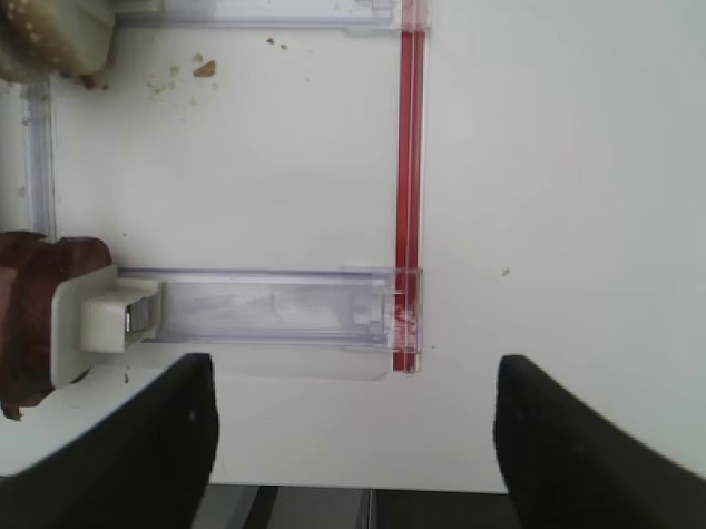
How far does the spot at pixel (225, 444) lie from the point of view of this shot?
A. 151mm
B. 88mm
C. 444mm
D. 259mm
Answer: D. 259mm
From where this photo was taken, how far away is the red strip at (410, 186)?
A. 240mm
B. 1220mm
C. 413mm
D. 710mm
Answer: A. 240mm
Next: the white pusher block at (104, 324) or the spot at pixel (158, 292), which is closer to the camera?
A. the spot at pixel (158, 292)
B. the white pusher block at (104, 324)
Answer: B. the white pusher block at (104, 324)
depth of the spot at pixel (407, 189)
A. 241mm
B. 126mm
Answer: A. 241mm
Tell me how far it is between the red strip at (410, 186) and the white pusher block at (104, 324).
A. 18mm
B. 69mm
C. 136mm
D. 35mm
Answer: C. 136mm
